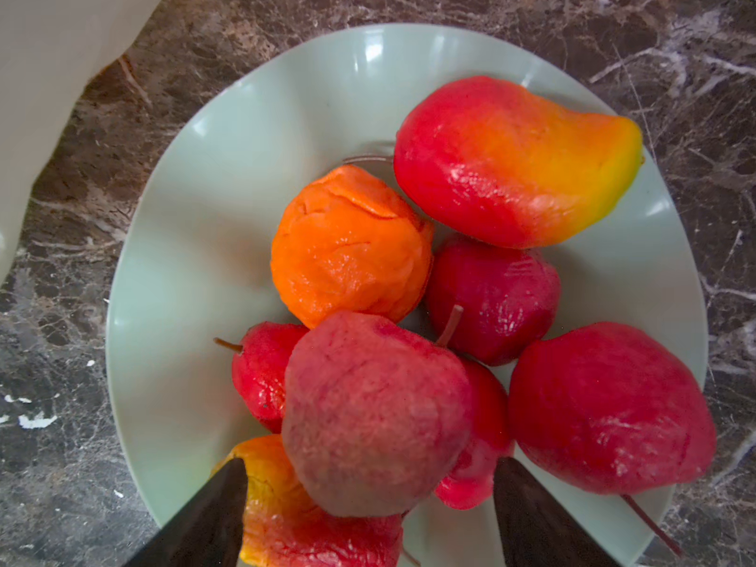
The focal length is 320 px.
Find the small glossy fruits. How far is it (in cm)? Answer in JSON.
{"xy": [346, 246], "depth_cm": 11.9}
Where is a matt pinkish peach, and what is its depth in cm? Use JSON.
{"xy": [371, 412], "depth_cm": 8.6}
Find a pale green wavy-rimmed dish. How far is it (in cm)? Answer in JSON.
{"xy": [194, 246], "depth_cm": 13.5}
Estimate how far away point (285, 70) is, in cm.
12.3
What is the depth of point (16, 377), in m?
0.183
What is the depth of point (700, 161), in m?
0.185
